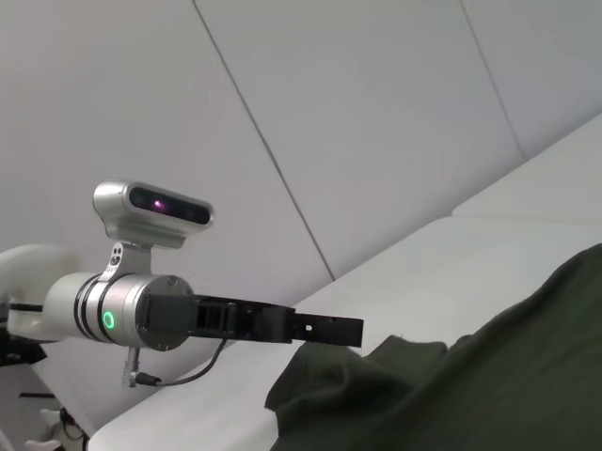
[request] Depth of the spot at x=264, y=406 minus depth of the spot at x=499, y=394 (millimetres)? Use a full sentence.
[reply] From the viewpoint, the spot at x=264, y=406 is farther than the spot at x=499, y=394 by approximately 181 millimetres.
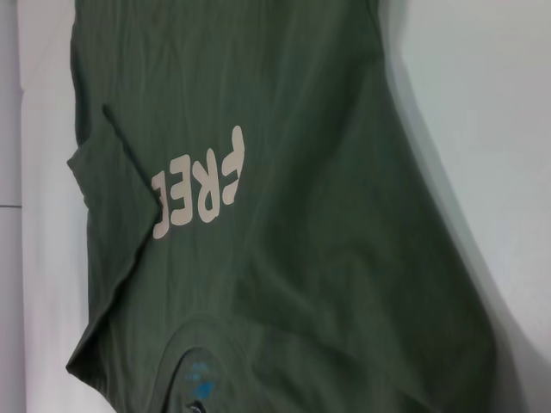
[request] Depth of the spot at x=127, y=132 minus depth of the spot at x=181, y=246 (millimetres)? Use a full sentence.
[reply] From the viewpoint, the spot at x=127, y=132 is farther than the spot at x=181, y=246 by approximately 94 millimetres.
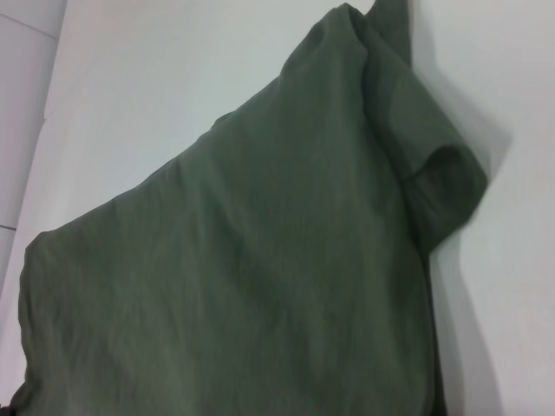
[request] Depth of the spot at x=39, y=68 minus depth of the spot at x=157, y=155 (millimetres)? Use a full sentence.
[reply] From the viewpoint, the spot at x=39, y=68 is farther than the spot at x=157, y=155 by approximately 510 millimetres.
